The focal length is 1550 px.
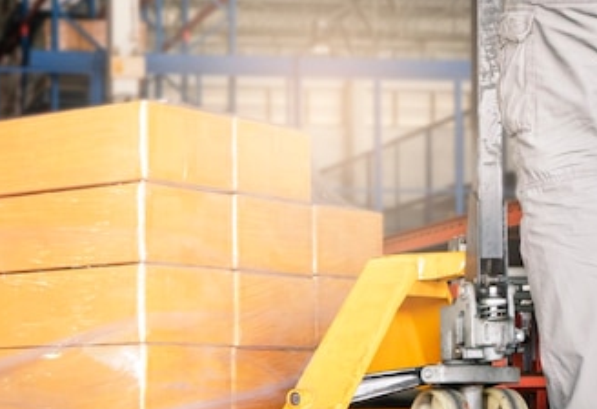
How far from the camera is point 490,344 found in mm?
3309

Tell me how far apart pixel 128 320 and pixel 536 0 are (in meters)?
1.45

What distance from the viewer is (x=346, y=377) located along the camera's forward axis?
350cm

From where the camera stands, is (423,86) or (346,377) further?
(423,86)

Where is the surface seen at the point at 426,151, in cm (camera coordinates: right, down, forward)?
(163, -67, 1962)

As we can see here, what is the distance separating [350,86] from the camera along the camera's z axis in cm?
3098

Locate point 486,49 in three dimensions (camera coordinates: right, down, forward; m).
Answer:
(0.39, -0.32, 3.19)

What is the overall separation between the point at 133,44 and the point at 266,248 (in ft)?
25.2

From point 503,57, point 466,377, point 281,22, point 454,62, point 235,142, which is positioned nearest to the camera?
point 503,57

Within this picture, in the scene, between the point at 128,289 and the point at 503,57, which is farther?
the point at 128,289

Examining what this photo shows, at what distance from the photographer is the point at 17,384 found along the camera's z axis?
3.95m

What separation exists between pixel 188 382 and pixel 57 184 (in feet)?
1.97

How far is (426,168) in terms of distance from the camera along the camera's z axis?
19348 millimetres

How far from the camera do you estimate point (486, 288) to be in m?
3.26

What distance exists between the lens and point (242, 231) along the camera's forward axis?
4066 mm

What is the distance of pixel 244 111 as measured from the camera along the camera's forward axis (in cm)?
3375

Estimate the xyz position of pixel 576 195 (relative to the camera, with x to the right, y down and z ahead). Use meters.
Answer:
(0.50, -0.02, 2.78)

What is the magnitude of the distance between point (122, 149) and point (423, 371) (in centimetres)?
95

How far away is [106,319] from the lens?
12.5 ft

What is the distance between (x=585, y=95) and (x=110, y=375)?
60.8 inches

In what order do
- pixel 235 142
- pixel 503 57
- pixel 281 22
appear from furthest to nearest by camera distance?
pixel 281 22, pixel 235 142, pixel 503 57

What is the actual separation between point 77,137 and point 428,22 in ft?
93.3

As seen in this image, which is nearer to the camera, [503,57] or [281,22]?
[503,57]
